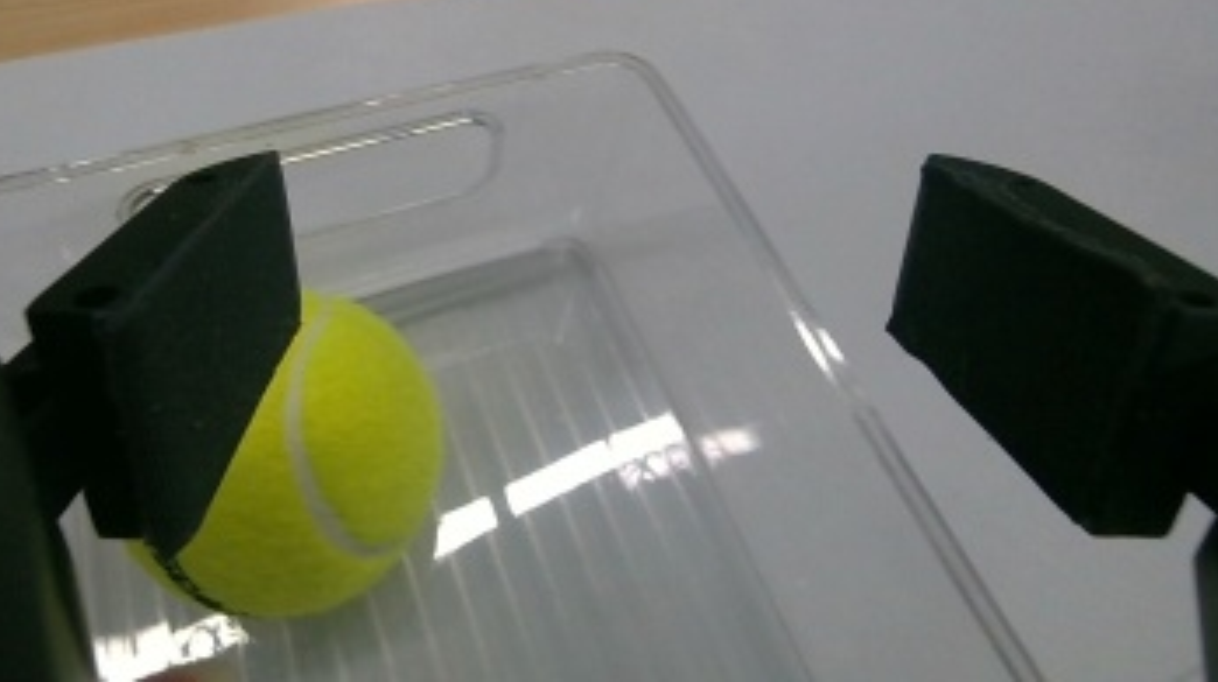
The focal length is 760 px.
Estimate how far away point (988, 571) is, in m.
0.199
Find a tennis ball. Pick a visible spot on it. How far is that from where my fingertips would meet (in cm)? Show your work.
Where the fingertips would meet: pixel (583, 229), depth ≈ 10.8 cm
Tennis ball: pixel (320, 505), depth ≈ 13.5 cm
Ahead = object depth − fingertip depth = 13.5 − 10.8 = 2.7 cm
Right of the fingertips ≈ -4.6 cm
Down from the fingertips ≈ 4.8 cm
Straight-line distance = √(ahead² + right² + down²) = √(2.7² + (-4.6)² + 4.8²) = 7.2 cm
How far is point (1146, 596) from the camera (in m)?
0.201
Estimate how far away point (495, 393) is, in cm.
20.8
